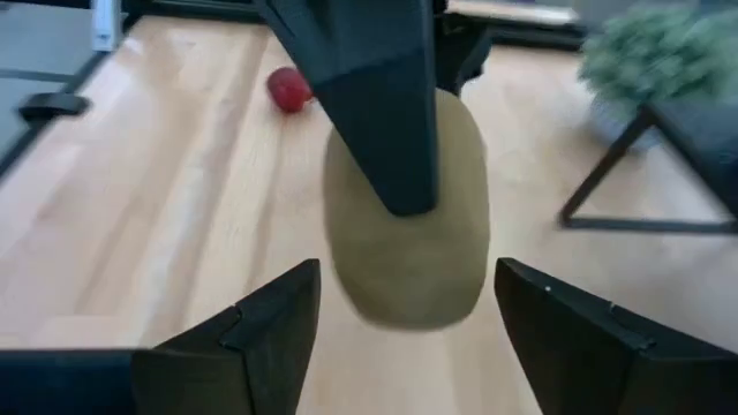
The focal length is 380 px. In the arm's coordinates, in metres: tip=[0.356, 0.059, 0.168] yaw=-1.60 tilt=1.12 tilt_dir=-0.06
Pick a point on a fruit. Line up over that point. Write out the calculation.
Fruit: at (403, 219)
Going straight down, the gripper lands at: (407, 274)
Error right in the image ~ -0.004 m
Error up in the image ~ 0.002 m
Image right, in the arm's axes = (cos(yaw), sin(yaw)) = (cos(-1.60), sin(-1.60)) = (-0.029, -1.000)
Image up, in the arm's axes = (-sin(yaw), cos(yaw)) = (1.000, -0.029)
Move = error right * image right + error up * image up = -0.004 * (-0.029, -1.000) + 0.002 * (1.000, -0.029) = (0.002, 0.004) m
Target = tip + move = (0.356, 0.059) + (0.002, 0.004) = (0.358, 0.063) m
Distance to move = sqrt(0.002**2 + 0.004**2) = 0.004 m
Lined up before the move (within 0.02 m)? 0.004 < 0.02, so yes
